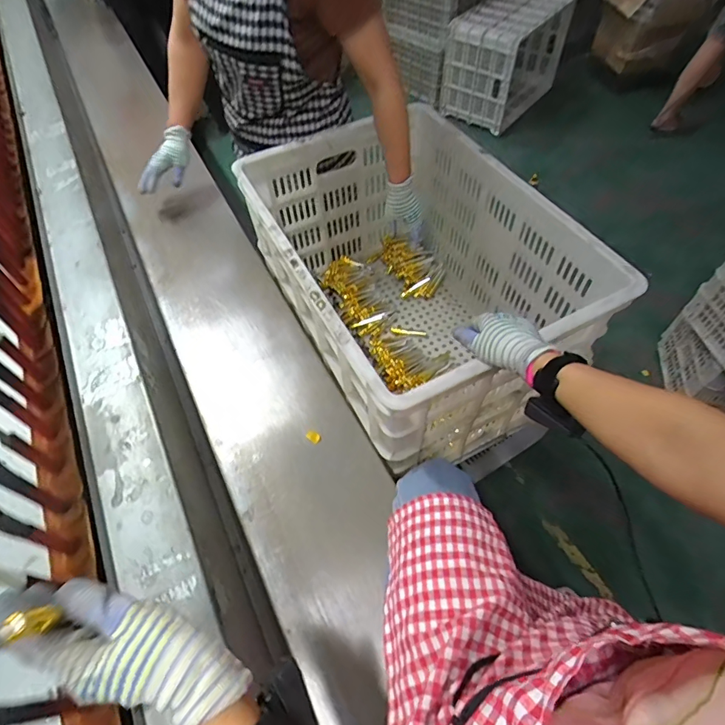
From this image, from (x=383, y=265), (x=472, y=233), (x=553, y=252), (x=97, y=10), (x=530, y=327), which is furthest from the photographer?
(x=97, y=10)

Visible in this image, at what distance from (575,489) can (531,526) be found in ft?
0.59

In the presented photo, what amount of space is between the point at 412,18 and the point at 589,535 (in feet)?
7.38

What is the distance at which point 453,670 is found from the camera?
477 millimetres

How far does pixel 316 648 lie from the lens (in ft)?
2.01

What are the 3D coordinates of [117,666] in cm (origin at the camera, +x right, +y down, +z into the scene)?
(-16.7, 20.7, 30.3)

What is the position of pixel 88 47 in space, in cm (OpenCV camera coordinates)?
(-118.8, -137.0, 193.7)

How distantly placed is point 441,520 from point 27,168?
1.07m

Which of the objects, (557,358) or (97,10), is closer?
(557,358)

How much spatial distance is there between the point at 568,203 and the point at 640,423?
6.487ft

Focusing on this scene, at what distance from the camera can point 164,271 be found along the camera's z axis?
101.1 centimetres

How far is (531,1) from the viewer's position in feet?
5.55

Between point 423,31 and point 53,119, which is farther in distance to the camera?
point 423,31

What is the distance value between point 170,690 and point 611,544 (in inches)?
52.70

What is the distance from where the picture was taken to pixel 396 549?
630 mm

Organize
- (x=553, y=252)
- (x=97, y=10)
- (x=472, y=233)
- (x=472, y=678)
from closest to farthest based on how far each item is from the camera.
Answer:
(x=472, y=678) → (x=553, y=252) → (x=472, y=233) → (x=97, y=10)

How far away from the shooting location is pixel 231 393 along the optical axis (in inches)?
33.32

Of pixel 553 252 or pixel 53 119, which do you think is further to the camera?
pixel 53 119

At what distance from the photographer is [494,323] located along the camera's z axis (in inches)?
23.83

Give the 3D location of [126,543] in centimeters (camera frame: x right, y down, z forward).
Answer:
(-27.9, 21.4, 52.7)

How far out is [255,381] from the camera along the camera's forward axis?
0.86 meters

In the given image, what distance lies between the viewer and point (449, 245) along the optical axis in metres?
1.12

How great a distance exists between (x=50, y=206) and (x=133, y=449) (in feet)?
1.93
